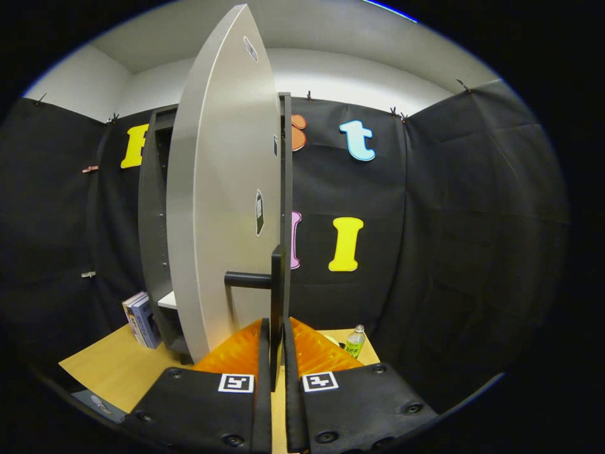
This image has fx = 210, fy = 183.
Checking: how far is the small green bottle near 355,341 from the spot at 362,289? Measure in centimetres. Round it. Just the number.
Answer: 45
What's the depth to the spot at 297,210? Measure in centimetres. Round it. Just the number.
Answer: 85
Which of the shoe cabinet near 157,220 or the spot at 362,289 is the shorter distance from the camera?
Answer: shoe cabinet near 157,220
Depth to the pale shelf near 168,301, please. Measure in centimetres. Round it. Just the number.
Answer: 44
From where this photo was taken, how far away is the small green bottle near 355,341? Measure in centimetres. Round it. Just the number.
Answer: 50
Check which of the spot at 161,329 and the spot at 110,187 is farther from the camera.
Answer: spot at 110,187
